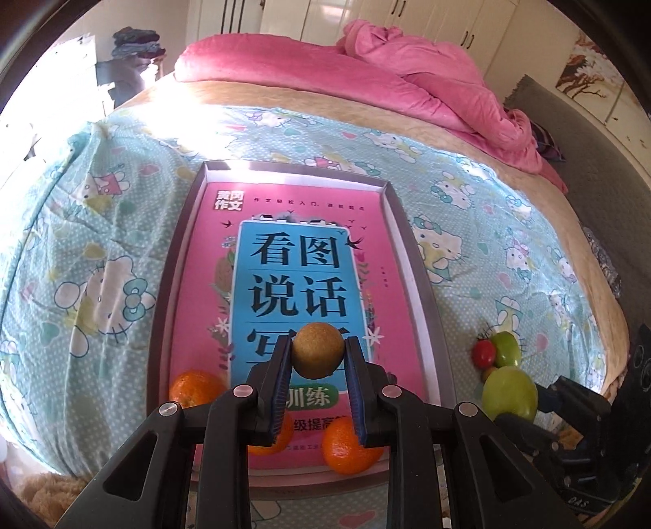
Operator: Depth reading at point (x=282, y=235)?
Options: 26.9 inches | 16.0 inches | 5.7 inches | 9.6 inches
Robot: 9.6 inches
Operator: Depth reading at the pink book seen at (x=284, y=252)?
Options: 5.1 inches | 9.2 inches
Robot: 9.2 inches
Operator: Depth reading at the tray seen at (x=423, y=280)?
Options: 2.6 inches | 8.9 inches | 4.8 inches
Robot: 8.9 inches
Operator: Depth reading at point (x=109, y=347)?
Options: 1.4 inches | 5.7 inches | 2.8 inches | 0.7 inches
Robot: 5.7 inches
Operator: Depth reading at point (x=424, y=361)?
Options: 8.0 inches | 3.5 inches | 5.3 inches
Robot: 8.0 inches
